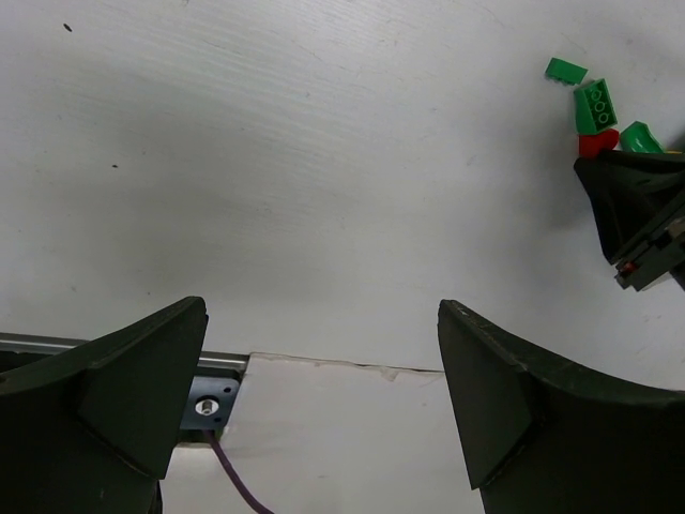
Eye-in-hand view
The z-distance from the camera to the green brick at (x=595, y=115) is 10.9 inches.
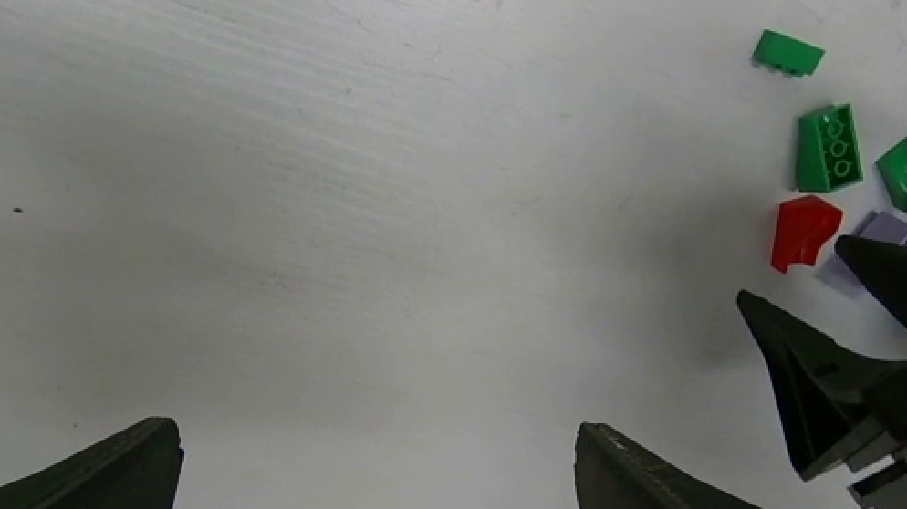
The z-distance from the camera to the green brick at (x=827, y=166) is 11.4 inches.
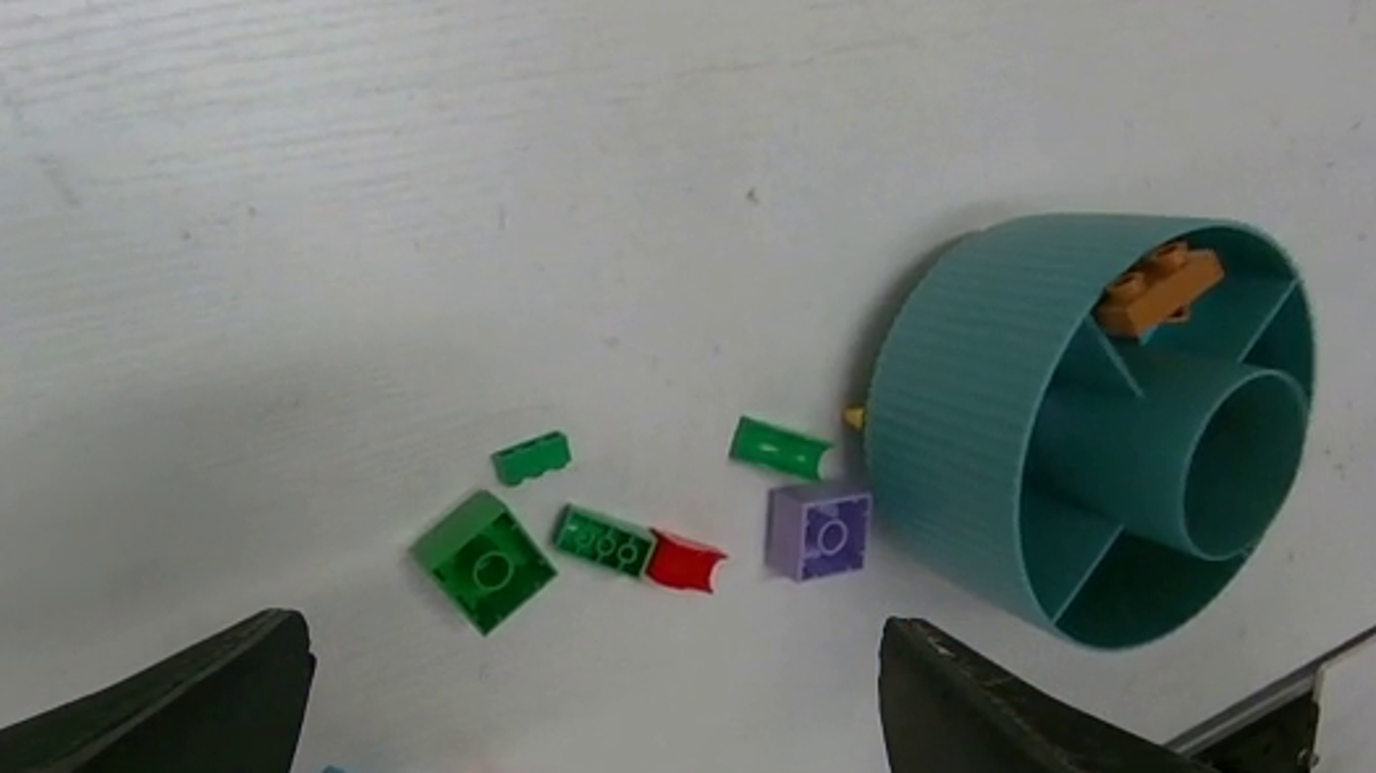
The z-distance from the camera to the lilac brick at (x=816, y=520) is 15.2 inches.
